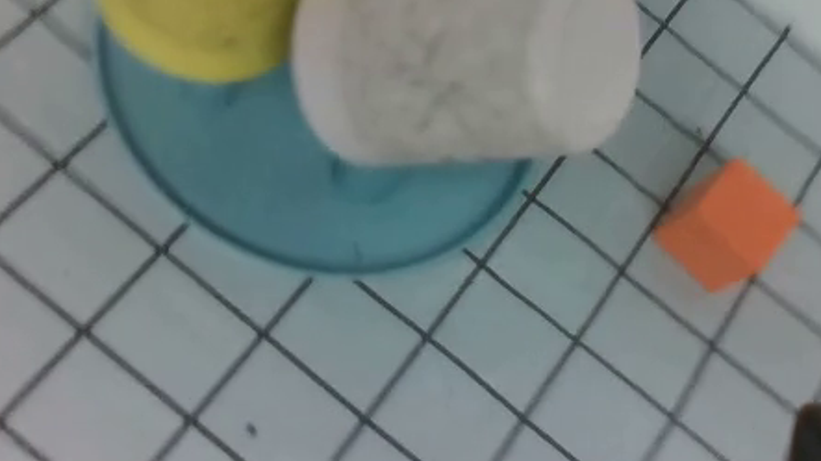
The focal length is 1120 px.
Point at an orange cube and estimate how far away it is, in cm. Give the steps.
Position in the image: (725, 221)
Edges: (684, 271), (772, 183)
Size in the image = √((772 - 684)² + (271 - 183)²) = 124 px
Physical size ≈ 5.2 cm
Depth = focal length · physical size / size in the image = 1120 · 5.2 / 124 = 47.0 cm
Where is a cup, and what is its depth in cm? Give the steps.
Position in the image: (464, 50)
Edges: (291, 49), (640, 49)
Size in the image = 640 - 291 = 349 px
Physical size ≈ 10.8 cm
Depth = focal length · physical size / size in the image = 1120 · 10.8 / 349 = 34.7 cm
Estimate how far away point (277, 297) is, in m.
0.427
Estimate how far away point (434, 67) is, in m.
0.327
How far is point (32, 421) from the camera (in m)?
0.384
